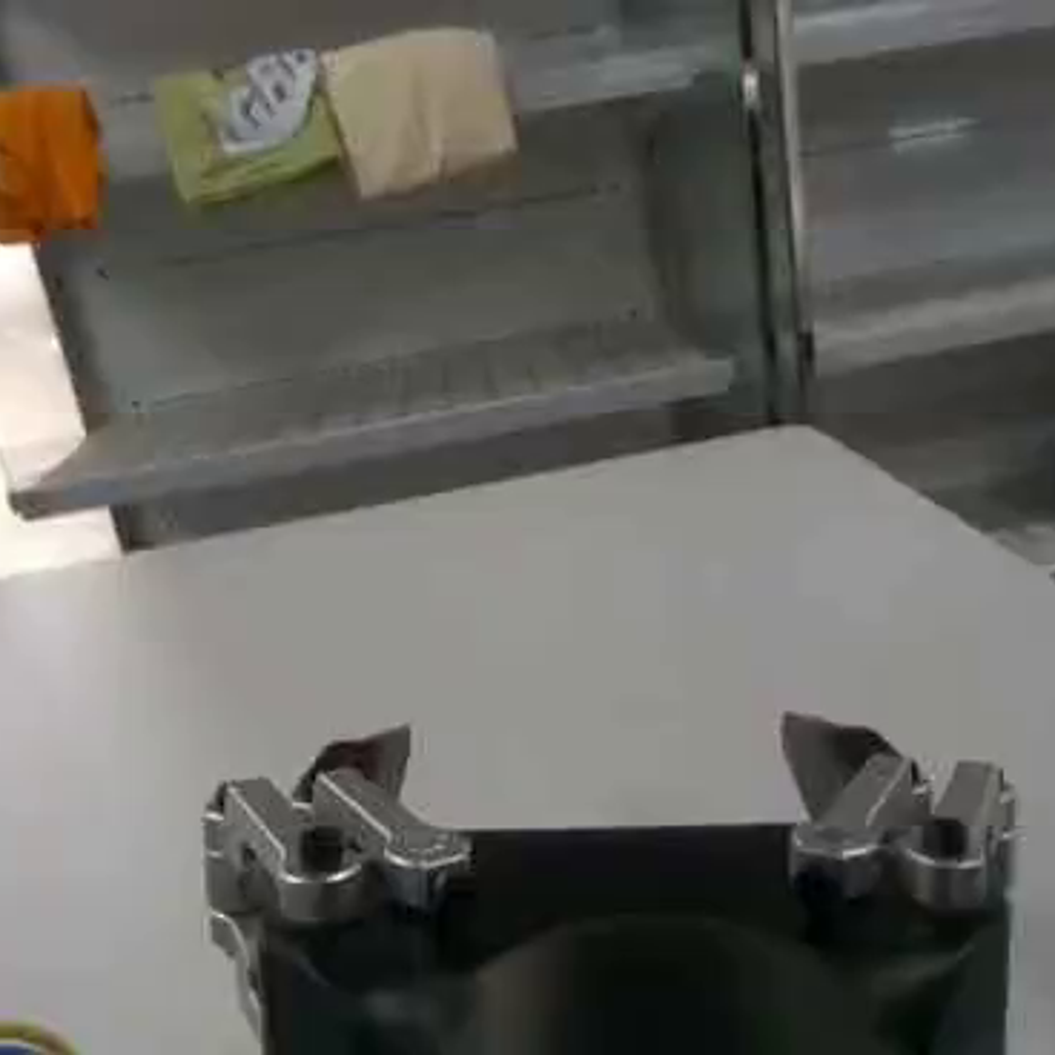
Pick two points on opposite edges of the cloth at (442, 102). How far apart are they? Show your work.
Actual span ≈ 18.9 cm
Edges: (339, 128), (503, 87)
Span in pixels = √((503 - 339)² + (128 - 87)²) = 169 px
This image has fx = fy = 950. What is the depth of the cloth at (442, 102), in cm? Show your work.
Depth = focal length · actual span / span in pixels = 950 · 18.9 / 169 = 106.2 cm
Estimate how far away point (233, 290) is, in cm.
144.6
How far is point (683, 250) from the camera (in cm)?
140.3
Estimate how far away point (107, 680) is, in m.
0.470
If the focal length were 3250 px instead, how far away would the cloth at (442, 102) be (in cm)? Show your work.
Depth = focal length · actual span / span in pixels = 3250 · 18.9 / 169 = 363.5 cm
